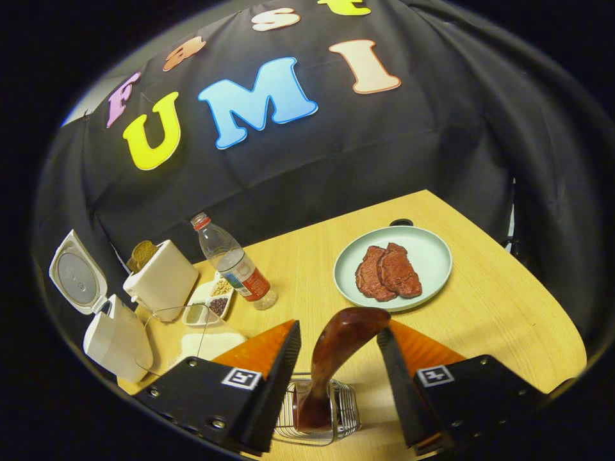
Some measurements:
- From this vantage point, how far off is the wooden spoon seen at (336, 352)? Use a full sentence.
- Looking through the camera, the wooden spoon seen at (336, 352) is about 3.8 inches away.
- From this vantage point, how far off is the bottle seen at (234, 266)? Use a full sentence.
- Looking through the camera, the bottle seen at (234, 266) is about 12.6 inches away.
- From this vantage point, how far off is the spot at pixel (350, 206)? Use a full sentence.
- Looking through the camera, the spot at pixel (350, 206) is about 25.4 inches away.
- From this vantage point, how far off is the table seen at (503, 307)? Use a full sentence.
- Looking through the camera, the table seen at (503, 307) is about 6.3 inches away.
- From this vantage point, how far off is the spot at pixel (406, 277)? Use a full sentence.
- Looking through the camera, the spot at pixel (406, 277) is about 10.6 inches away.
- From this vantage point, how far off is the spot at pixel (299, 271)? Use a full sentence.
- Looking through the camera, the spot at pixel (299, 271) is about 17.2 inches away.
